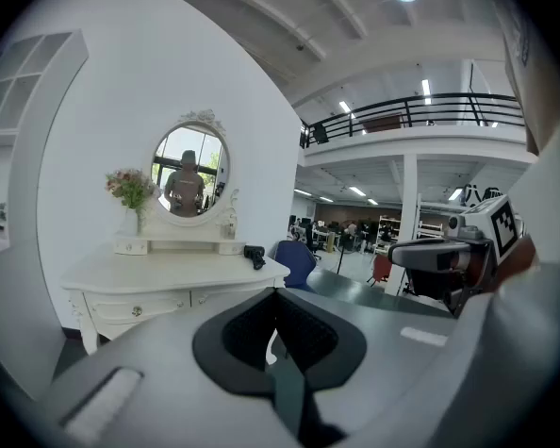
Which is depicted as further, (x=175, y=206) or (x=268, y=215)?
(x=268, y=215)

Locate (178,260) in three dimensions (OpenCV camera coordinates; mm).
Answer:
(-468, 172, 562)

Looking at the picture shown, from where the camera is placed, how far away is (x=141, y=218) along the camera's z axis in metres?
0.563

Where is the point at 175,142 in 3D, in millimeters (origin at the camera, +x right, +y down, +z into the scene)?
(-599, -472, 640)

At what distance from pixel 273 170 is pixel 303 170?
2.913 metres

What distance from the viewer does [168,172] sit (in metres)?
0.651

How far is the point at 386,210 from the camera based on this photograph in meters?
4.798

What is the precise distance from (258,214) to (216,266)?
23.07 inches

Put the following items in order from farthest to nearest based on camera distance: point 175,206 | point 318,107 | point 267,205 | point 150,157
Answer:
point 318,107 → point 267,205 → point 175,206 → point 150,157

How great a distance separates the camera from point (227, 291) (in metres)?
0.531

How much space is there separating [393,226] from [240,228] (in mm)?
5594

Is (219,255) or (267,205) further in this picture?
(267,205)

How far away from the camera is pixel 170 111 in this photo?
0.539 m

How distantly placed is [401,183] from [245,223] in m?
4.604

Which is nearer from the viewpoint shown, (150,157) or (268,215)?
(150,157)

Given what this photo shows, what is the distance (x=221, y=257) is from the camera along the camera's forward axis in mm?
743

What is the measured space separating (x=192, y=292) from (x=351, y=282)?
294.7cm

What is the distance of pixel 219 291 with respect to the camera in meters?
0.508

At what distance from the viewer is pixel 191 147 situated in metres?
0.708

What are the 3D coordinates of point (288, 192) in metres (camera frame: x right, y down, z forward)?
(0.085, -0.292, 1.310)

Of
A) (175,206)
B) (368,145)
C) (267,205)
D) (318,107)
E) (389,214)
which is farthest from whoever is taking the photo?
(389,214)

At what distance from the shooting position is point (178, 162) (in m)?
0.680

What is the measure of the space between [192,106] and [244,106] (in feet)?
1.248
